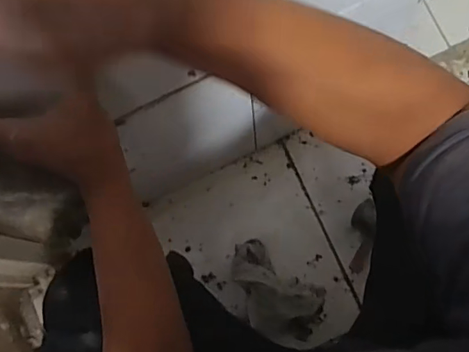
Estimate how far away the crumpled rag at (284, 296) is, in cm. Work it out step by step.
Edges: (233, 254), (321, 319)
Actual size ≈ 18.4 cm
Apparent size = √((321 − 233)² + (319 − 254)²) = 109 px
Focal length ≈ 480 px
Distance from the camera = focal length × actual size ÷ apparent size = 480 × 18.4 ÷ 109 = 81.0 cm
